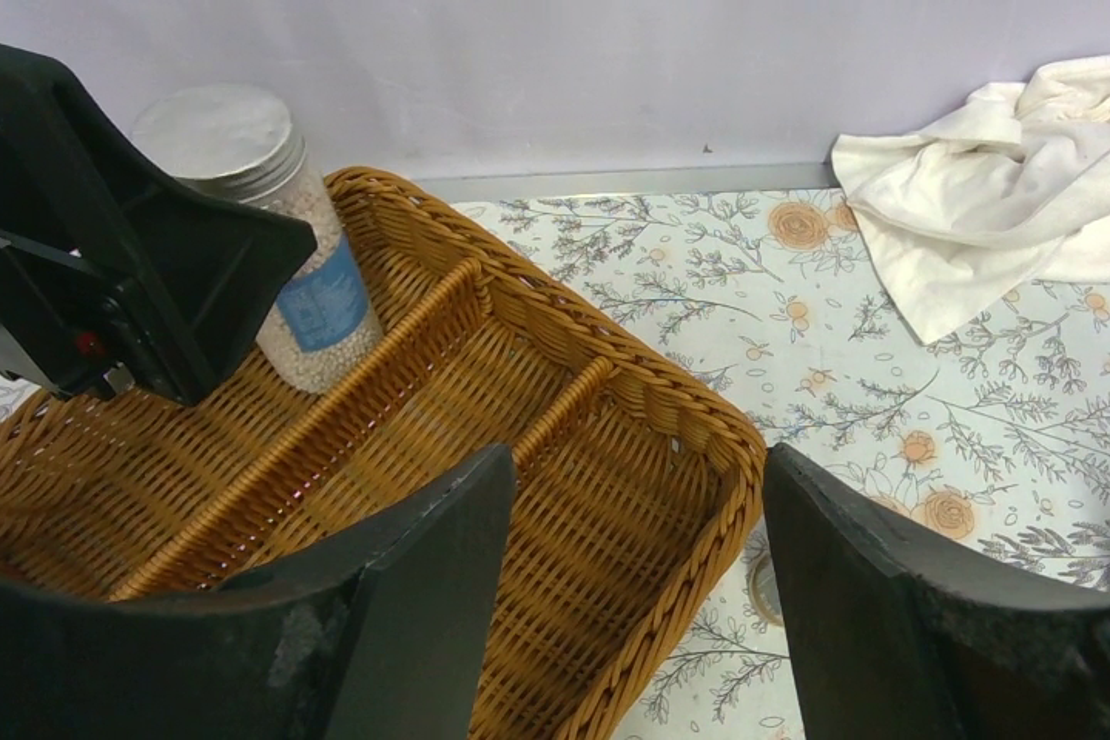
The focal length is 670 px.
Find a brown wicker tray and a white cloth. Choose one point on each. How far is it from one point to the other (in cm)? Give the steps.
Brown wicker tray: at (144, 494), depth ~ 34.0 cm
White cloth: at (1079, 181), depth ~ 34.5 cm
Difference in the image plane ~ 51.2 cm
Depth difference = 34.5 - 34.0 = 0.5 cm
Total distance = sqrt(difference in the image plane**2 + depth difference**2) = sqrt(51.2**2 + 0.5**2) = 51.2 cm
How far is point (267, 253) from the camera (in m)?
0.232
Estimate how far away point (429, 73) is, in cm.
38.9
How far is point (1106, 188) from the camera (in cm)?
34.2
